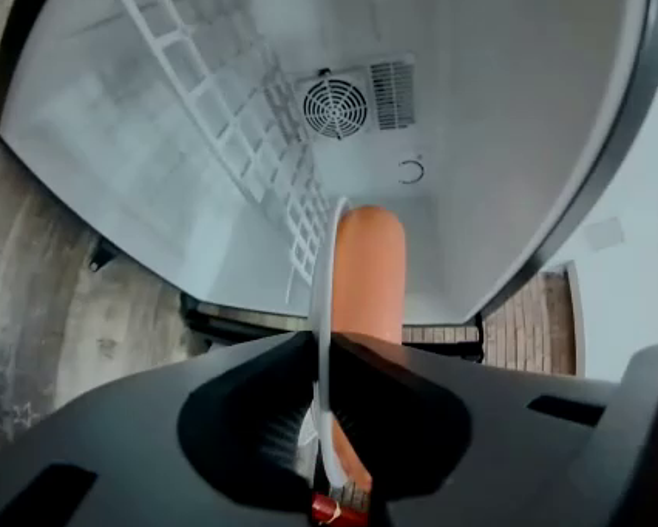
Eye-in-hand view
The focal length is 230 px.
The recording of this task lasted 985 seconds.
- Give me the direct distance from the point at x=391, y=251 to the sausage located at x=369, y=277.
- ~19 mm
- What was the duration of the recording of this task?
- 985 seconds
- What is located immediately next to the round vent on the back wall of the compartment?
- A rectangular slatted grille
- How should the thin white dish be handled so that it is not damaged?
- Grip it gently and steadily.
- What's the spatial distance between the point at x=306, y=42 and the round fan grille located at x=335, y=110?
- ~89 mm
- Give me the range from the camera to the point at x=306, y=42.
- ~180 mm
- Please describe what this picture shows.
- A gripper with dark fingers holds a thin white dish beside a rounded orange object, in front of an open white compartment containing a white wire rack and a round vent.
